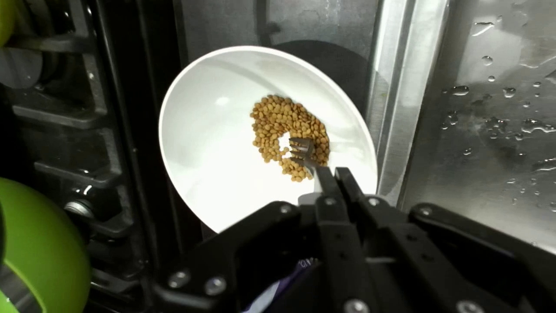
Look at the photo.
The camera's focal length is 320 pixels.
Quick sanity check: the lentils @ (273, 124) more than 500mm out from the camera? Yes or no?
no
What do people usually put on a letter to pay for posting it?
A postage stamp
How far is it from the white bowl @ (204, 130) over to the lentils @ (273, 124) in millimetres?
around 60mm
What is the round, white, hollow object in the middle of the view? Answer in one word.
Bowl
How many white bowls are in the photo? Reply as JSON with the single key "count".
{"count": 1}
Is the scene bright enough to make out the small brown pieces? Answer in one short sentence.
Yes, the light is bright enough to see the small brown pieces clearly.
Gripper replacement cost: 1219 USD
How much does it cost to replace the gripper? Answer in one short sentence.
Replacing the gripper costs 1219 USD.
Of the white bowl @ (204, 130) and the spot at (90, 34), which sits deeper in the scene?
the white bowl @ (204, 130)
